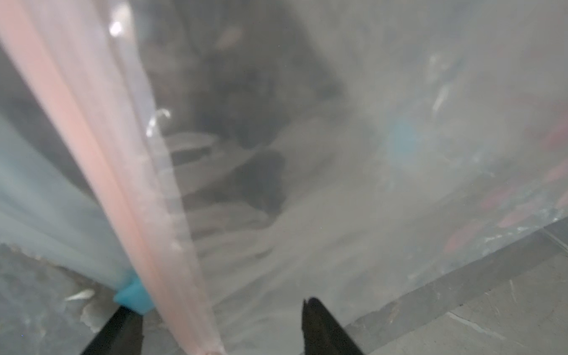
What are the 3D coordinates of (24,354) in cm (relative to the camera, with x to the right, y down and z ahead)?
(-8.7, 5.6, 8.5)

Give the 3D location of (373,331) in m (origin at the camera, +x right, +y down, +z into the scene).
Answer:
(0.075, 0.128, 0.289)

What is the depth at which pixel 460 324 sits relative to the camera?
438 millimetres

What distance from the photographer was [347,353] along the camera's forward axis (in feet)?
0.25

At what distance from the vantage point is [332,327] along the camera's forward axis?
8.5 cm

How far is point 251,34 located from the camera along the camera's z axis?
54mm

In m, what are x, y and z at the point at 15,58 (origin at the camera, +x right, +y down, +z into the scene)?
(-0.044, -0.018, 0.037)

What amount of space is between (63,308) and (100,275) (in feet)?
0.06

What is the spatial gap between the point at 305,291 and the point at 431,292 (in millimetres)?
172

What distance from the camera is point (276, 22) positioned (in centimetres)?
5.5

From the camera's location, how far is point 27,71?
1.53 inches

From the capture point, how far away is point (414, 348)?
417mm

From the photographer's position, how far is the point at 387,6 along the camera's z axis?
0.06m

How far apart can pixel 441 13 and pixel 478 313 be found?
1.556ft

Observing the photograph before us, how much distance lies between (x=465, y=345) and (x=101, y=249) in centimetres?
47.6

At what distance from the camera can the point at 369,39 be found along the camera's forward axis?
0.07 metres
